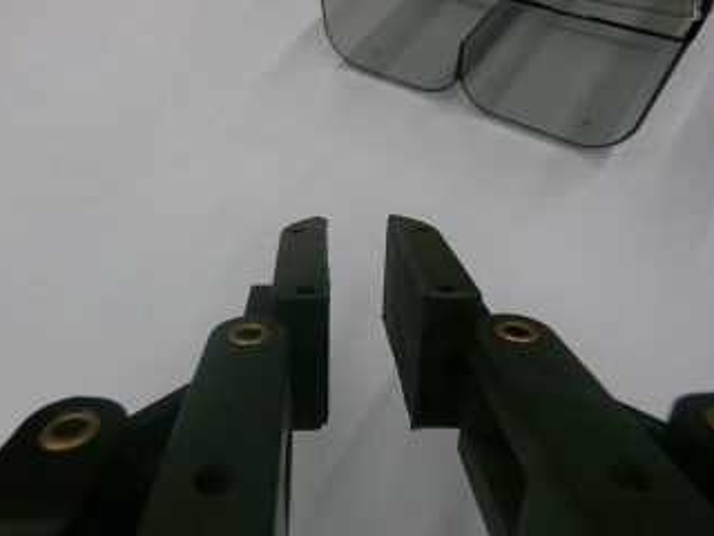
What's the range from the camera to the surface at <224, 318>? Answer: 146 millimeters
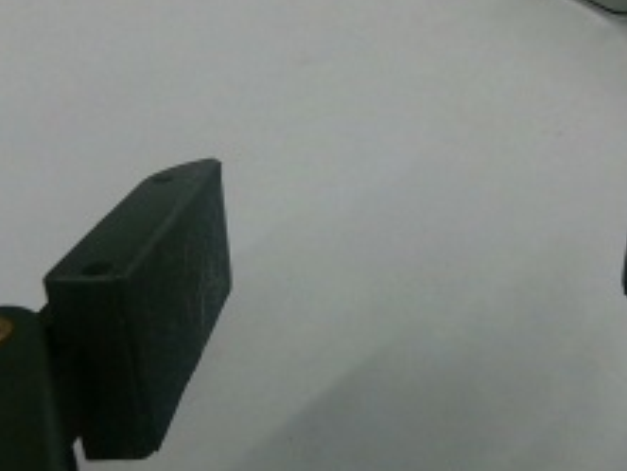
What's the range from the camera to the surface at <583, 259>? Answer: 138 millimeters
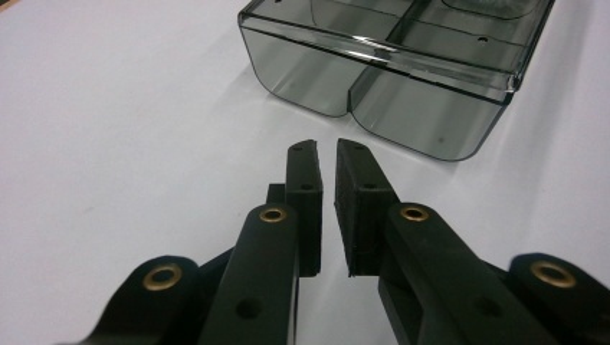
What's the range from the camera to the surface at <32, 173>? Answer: 175 millimeters
